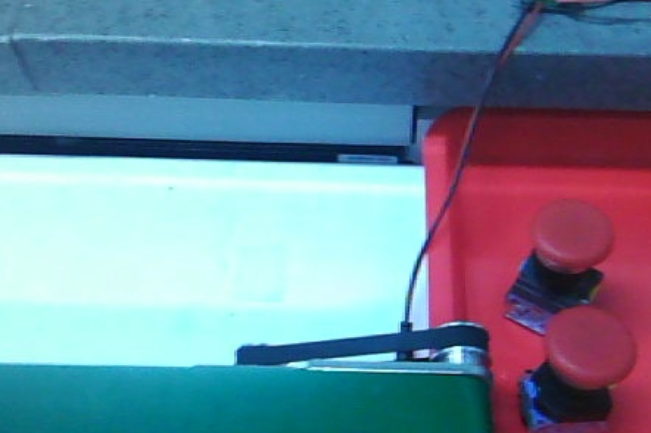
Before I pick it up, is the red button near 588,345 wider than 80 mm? no
